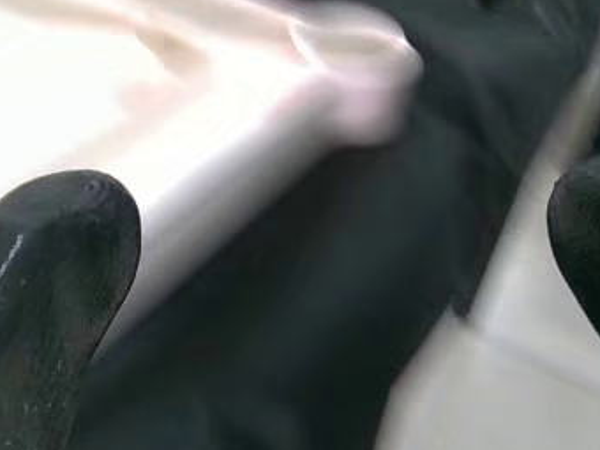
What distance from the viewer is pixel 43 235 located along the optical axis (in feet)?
0.245

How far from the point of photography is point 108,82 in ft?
1.044

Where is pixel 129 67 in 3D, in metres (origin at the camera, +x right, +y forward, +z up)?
(-0.078, 0.325, 0.073)

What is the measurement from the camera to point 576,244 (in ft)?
0.319

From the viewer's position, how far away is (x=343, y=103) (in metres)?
0.314

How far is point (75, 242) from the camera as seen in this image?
80mm

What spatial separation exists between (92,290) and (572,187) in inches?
2.49

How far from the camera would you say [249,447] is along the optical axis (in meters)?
0.241

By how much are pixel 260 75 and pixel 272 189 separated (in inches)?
2.15

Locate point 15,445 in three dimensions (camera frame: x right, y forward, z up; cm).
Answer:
(-2.6, 6.7, -2.0)

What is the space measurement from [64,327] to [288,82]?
0.245 meters

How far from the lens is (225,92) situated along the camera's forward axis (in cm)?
30.1

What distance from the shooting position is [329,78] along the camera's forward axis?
31.5cm

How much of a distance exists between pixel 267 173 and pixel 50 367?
8.61 inches

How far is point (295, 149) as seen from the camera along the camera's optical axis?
0.301 m

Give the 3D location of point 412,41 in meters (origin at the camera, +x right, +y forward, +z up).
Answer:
(0.058, 0.366, 0.095)

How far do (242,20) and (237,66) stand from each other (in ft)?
0.112

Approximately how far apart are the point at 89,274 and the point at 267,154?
20.7 cm
